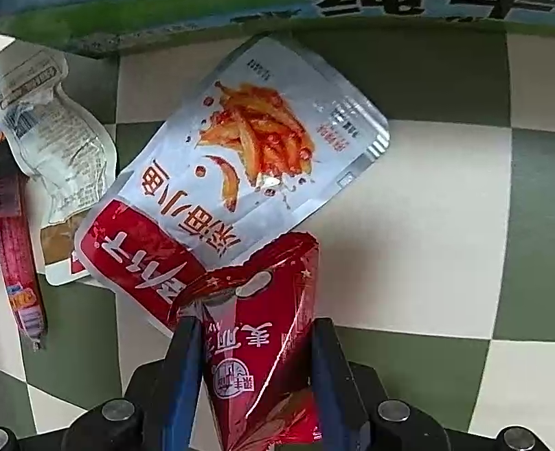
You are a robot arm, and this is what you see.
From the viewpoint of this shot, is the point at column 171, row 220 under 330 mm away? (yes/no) yes
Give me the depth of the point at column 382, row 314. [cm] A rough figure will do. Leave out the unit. 13
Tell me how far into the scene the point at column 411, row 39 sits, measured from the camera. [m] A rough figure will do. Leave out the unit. 0.11
